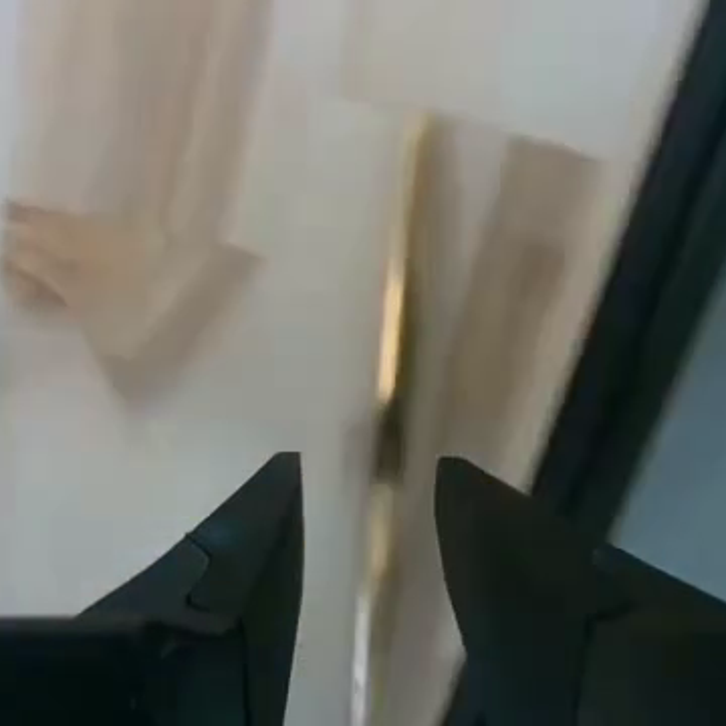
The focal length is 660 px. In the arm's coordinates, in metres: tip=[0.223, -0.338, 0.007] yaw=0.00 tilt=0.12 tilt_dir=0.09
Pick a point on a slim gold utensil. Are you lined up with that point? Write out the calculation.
Slim gold utensil: pixel (392, 343)
Where the gripper would land: (359, 452)
Error right in the image ≈ 0.005 m
Error up in the image ≈ 0.021 m
Image right, in the arm's axes = (cos(yaw), sin(yaw)) = (cos(0.00), sin(0.00)) = (1.000, 0.000)
Image up, in the arm's axes = (-sin(yaw), cos(yaw)) = (0.000, 1.000)
Move = error right × image right + error up × image up = 0.005 × (1.000, 0.000) + 0.021 × (0.000, 1.000) = (0.005, 0.021) m
New position = tip + move = (0.223, -0.338) + (0.005, 0.021) = (0.228, -0.317) m
Length of the move = √(0.005² + 0.021²) = 0.022 m
Lined up (within 0.02 m)? 0.022 ≥ 0.02, so no
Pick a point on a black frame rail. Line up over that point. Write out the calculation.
Black frame rail: pixel (670, 303)
Where the gripper would land: (359, 452)
Error right in the image ≈ 0.053 m
Error up in the image ≈ 0.028 m
Image right, in the arm's axes = (cos(yaw), sin(yaw)) = (cos(0.00), sin(0.00)) = (1.000, 0.000)
Image up, in the arm's axes = (-sin(yaw), cos(yaw)) = (0.000, 1.000)
Move = error right × image right + error up × image up = 0.053 × (1.000, 0.000) + 0.028 × (0.000, 1.000) = (0.053, 0.028) m
New position = tip + move = (0.223, -0.338) + (0.053, 0.028) = (0.276, -0.310) m
Length of the move = √(0.053² + 0.028²) = 0.060 m
Lined up to begin with (within 0.02 m)? 0.060 ≥ 0.02, so no
